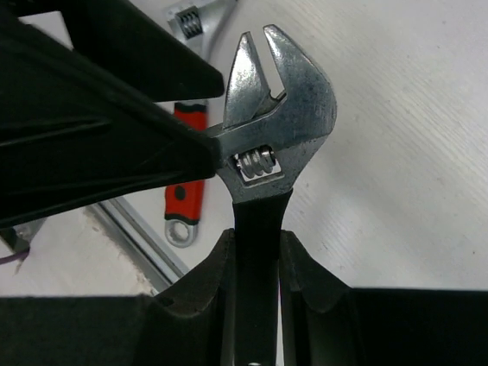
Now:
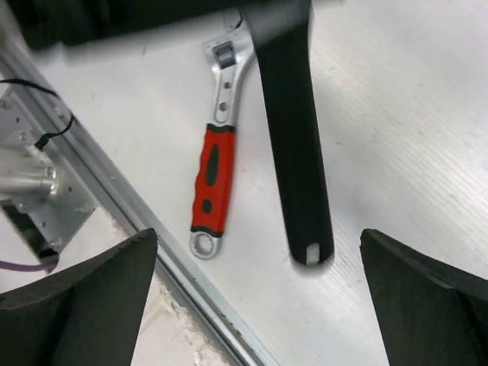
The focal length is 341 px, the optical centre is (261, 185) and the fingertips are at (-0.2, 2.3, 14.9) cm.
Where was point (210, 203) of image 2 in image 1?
[183, 190]
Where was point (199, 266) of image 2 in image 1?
[176, 252]
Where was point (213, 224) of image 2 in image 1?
[188, 212]
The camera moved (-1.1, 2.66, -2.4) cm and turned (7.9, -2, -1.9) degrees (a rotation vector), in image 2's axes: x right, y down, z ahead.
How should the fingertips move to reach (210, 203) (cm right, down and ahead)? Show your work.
Match in image 1: (183, 190)
Lens distortion: small
Without the rotation = (183, 190) rotated by (-7.9, 2, 1.9) degrees = (194, 235)
Parallax in y = 235 - 203 = 32 px
Pixels from centre = 235 - 185 = 50 px
Depth = (focal length * move down - pixels from centre * move ahead) / parallax = (341 * 2.66 - 50 * (-2.4)) / 32 = (907.06 - (-120)) / 32 = 1027.06 / 32 = 32.1 cm
Right of the camera = (x - centre x) * depth / focal length = (210 - 261) * 32.1 / 341 = -4.8 cm
Down from the camera = (y - centre y) * depth / focal length = (203 - 185) * 32.1 / 341 = 1.7 cm
From the fingertips = (right, down, depth) - fingertips = (-4.8, 1.7, 32.1) - (-0.2, 2.3, 14.9) = (-4.6, -0.6, 17.2) cm
Between the fingers? no
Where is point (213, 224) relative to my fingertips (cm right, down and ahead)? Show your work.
Match in image 1: (188, 212)
Lens distortion: small
Without the rotation = (188, 212) rotated by (-7.9, 2, 1.9) degrees = (197, 257)
Parallax in y = 257 - 224 = 33 px
Pixels from centre = 257 - 185 = 72 px
Depth = (focal length * move down - pixels from centre * move ahead) / parallax = (341 * 2.66 - 72 * (-2.4)) / 33 = (907.06 - (-172.8)) / 33 = 1079.86 / 33 = 32.7 cm
Right of the camera = (x - centre x) * depth / focal length = (213 - 261) * 32.7 / 341 = -4.6 cm
Down from the camera = (y - centre y) * depth / focal length = (224 - 185) * 32.7 / 341 = 3.7 cm
From the fingertips = (right, down, depth) - fingertips = (-4.6, 3.7, 32.7) - (-0.2, 2.3, 14.9) = (-4.4, 1.4, 17.8) cm
Between the fingers? no
